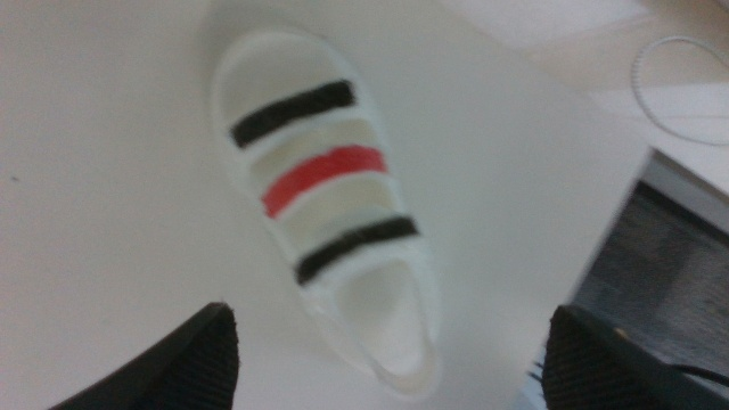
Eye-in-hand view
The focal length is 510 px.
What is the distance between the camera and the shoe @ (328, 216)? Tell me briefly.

Roughly 0.174 metres.

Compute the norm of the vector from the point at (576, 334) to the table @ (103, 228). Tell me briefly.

Best guess: 0.166 metres.

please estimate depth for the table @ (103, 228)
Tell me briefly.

It's about 0.193 metres away.

